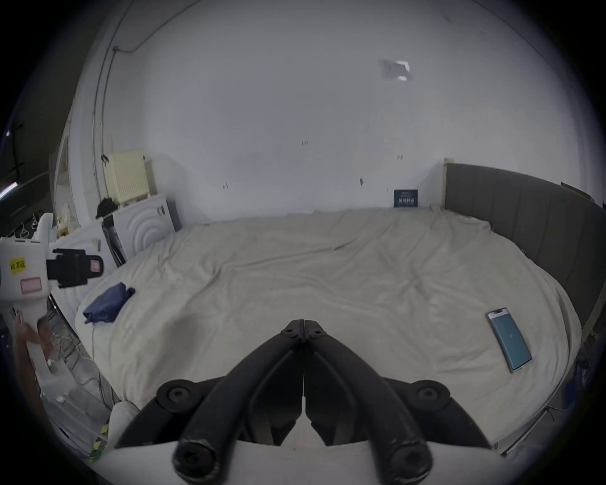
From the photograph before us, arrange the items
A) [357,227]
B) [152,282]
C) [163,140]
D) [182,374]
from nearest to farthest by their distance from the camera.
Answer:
[182,374]
[152,282]
[357,227]
[163,140]

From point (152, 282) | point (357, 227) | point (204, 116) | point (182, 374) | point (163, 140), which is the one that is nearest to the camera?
point (182, 374)

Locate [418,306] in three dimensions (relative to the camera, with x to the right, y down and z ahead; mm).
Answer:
(255, 140, 328)

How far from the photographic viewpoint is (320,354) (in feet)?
0.219

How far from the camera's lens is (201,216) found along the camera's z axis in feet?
4.578

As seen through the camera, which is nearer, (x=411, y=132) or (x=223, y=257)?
(x=223, y=257)

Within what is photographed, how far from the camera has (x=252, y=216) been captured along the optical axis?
51.55 inches

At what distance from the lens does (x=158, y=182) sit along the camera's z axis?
4.382 ft

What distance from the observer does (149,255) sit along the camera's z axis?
79.1 cm

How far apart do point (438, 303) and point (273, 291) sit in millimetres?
407

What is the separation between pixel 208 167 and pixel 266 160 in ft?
1.669

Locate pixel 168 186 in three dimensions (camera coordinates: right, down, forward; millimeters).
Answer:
(-1273, -537, 1333)

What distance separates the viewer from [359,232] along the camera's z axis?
0.696m

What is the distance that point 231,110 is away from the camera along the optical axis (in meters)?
0.994

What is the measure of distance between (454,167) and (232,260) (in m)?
1.264

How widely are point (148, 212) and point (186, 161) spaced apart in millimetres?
531

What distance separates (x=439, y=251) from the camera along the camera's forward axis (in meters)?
0.483

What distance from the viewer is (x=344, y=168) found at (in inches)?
41.98

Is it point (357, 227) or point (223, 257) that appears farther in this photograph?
point (357, 227)

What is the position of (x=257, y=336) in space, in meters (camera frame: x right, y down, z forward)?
(-0.094, 0.193, 0.329)

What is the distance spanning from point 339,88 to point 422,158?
0.705m

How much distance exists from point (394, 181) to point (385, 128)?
35.1cm

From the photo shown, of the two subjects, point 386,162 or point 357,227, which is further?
point 386,162
